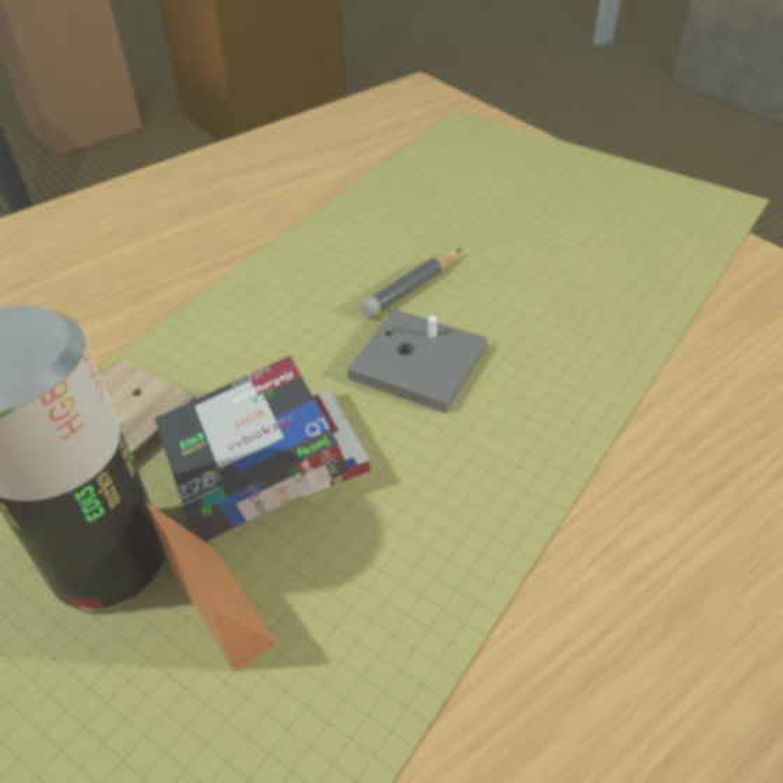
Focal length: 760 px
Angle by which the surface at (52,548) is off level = 90°
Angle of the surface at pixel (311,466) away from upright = 0°
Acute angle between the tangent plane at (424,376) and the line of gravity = 90°
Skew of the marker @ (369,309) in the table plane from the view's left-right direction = 46°
